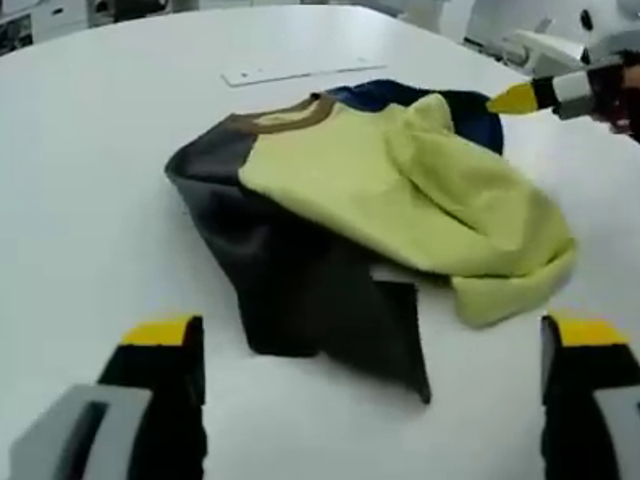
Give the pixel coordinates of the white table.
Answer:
[31,202]

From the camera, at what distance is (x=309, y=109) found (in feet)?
1.253

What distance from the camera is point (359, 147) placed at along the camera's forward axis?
0.323 metres

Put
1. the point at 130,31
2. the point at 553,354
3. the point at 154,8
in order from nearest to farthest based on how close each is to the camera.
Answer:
the point at 553,354 < the point at 130,31 < the point at 154,8

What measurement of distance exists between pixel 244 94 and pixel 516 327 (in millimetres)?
405

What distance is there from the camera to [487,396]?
0.577 feet

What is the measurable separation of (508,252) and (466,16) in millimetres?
4886

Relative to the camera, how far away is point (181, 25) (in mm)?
669

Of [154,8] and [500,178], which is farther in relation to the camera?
[154,8]

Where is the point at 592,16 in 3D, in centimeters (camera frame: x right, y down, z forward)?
(23.8, -18.8, 17.8)

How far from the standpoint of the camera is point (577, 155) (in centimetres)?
40.9

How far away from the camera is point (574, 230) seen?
287mm

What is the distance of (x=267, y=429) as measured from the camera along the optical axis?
0.161 meters

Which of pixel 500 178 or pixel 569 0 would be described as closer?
pixel 500 178

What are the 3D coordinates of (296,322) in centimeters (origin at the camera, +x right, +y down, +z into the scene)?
(-1.4, 4.8, 19.6)

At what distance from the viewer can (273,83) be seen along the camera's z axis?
0.449 meters

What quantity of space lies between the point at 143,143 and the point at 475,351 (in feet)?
1.166

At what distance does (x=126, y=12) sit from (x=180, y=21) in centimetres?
238.1
